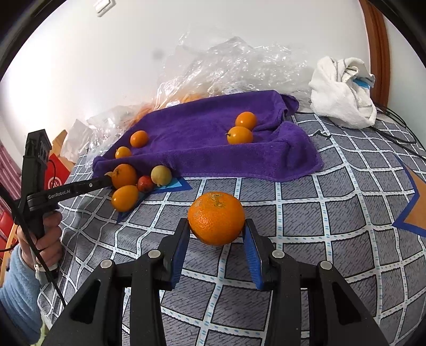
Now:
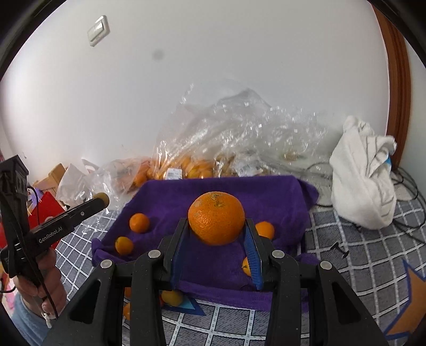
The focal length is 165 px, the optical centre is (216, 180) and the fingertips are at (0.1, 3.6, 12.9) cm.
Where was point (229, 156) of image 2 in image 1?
[221, 88]
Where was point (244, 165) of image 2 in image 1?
[232, 89]
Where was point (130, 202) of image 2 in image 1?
[132, 127]
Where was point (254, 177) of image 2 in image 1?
[240, 94]
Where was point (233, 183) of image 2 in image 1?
[222, 100]
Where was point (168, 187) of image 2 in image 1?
[166, 114]
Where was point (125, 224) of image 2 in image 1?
[126, 142]
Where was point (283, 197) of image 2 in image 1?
[266, 105]
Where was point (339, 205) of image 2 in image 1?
[317, 105]
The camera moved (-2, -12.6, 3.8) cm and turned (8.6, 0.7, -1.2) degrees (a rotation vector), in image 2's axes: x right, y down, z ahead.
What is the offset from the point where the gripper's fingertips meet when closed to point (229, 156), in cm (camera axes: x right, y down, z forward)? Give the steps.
Same point in image 1: (221, 88)
Lens distortion: too large to triangulate
Depth ~ 36.0 cm
Right of the camera ~ 3.0 cm
Down from the camera ~ -5.5 cm
From the fingertips = (right, down, depth) - fingertips = (3.0, -5.5, 36.0) - (0.1, 3.6, 12.9) = (2.9, -9.1, 23.1) cm
Would closing now pinch that exact spot? no
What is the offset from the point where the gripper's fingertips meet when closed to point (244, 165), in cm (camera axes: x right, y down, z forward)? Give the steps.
Same point in image 1: (232, 89)
Lens distortion: too large to triangulate
Depth ~ 32.8 cm
Right of the camera ~ 5.6 cm
Down from the camera ~ -3.2 cm
From the fingertips = (right, down, depth) - fingertips = (5.6, -3.2, 32.8) - (0.1, 3.6, 12.9) = (5.5, -6.8, 19.9) cm
Would closing now pinch that exact spot? no
